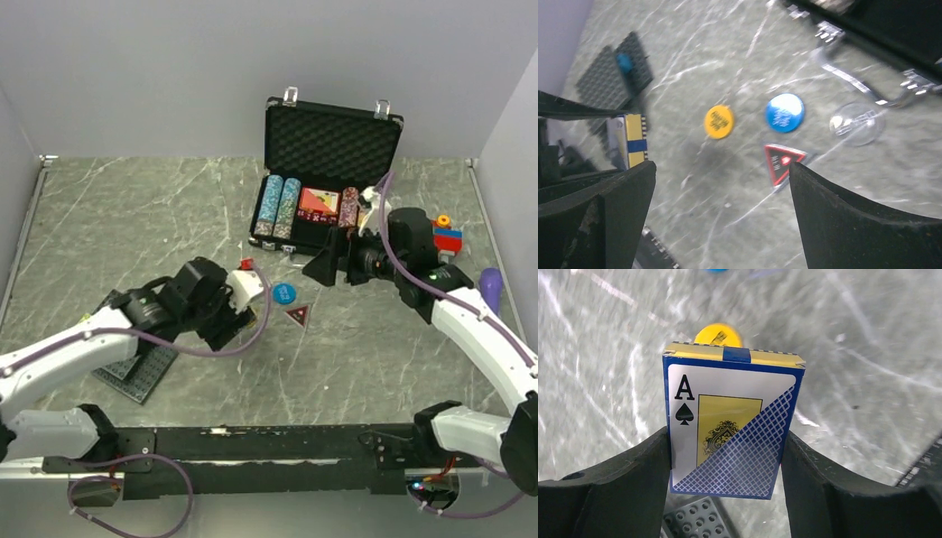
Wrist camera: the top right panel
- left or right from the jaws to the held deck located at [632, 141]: left
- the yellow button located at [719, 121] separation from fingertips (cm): 22.3
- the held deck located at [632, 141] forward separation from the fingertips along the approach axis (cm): 7.7
